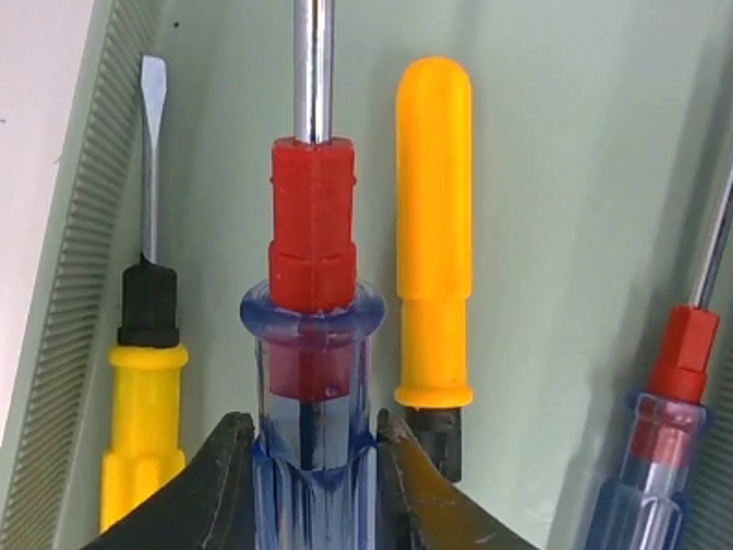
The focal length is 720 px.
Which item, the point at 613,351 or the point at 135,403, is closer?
the point at 135,403

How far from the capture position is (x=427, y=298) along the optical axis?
0.546ft

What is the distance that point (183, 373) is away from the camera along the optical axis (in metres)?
0.171

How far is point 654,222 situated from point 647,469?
0.061 m

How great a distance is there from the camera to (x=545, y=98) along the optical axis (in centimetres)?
18.3

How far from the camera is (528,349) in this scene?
182 mm

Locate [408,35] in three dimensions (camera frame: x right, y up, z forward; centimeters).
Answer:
(1.0, 5.7, 18.0)

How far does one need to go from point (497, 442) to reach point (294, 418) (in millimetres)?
75

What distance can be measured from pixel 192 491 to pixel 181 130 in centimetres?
10.2

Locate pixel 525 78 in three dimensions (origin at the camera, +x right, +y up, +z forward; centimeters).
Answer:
(3.8, 4.7, 18.3)

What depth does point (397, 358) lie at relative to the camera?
176 mm

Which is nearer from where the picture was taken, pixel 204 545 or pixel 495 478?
pixel 204 545

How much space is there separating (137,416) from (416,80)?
0.099 metres

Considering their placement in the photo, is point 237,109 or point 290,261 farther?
point 237,109

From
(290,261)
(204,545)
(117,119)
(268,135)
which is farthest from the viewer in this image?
(268,135)

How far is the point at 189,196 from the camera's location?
0.174 meters

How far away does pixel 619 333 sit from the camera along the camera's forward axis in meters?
0.184

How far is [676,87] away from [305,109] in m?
0.112

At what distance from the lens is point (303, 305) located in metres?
0.121

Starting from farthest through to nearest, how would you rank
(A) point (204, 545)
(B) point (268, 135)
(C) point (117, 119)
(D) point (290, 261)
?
(B) point (268, 135) → (C) point (117, 119) → (D) point (290, 261) → (A) point (204, 545)

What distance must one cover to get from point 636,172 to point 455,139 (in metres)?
0.050

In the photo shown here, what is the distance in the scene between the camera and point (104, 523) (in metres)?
0.161

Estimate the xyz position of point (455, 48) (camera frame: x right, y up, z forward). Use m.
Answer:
(0.021, 0.054, 0.181)
